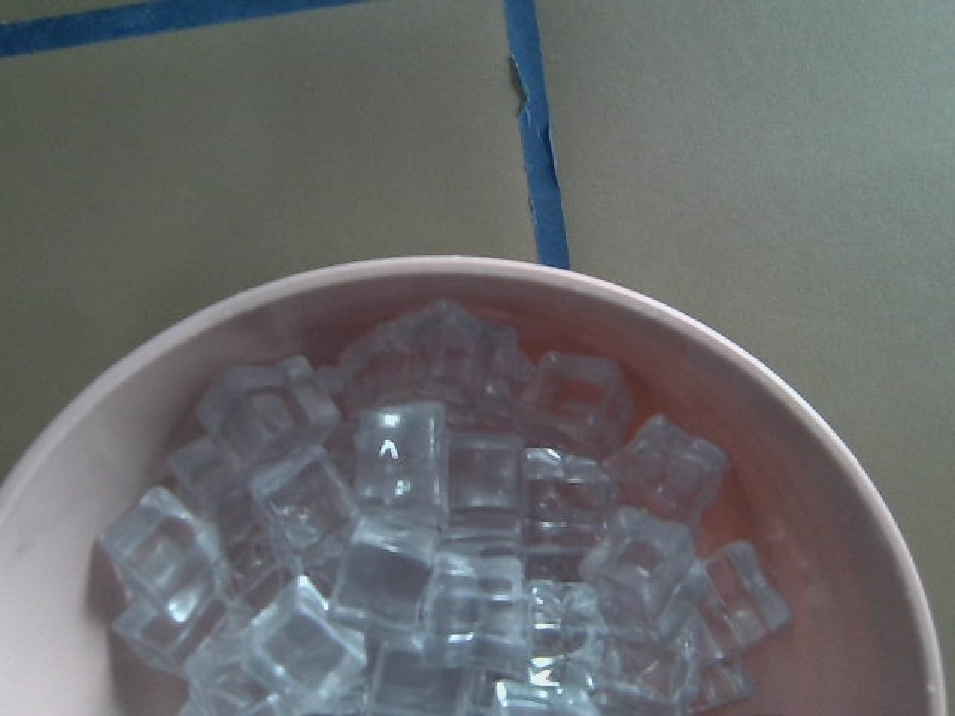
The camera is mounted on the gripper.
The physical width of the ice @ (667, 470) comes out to 27 millimeters.
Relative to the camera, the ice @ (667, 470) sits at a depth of 181 millimeters.
